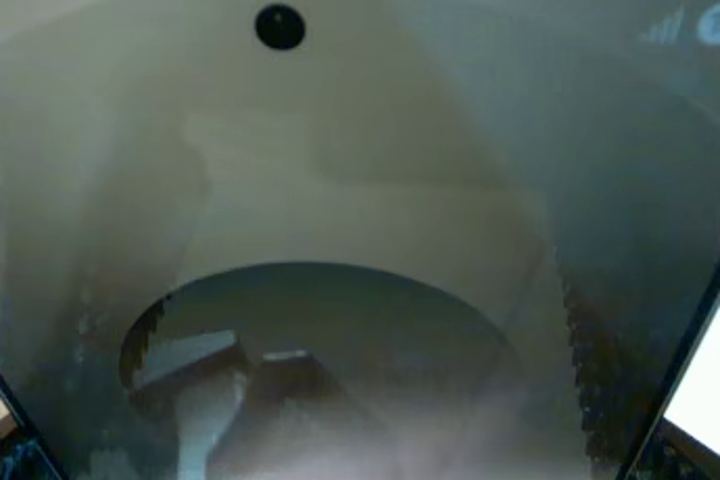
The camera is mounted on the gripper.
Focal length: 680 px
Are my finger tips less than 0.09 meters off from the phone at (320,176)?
yes

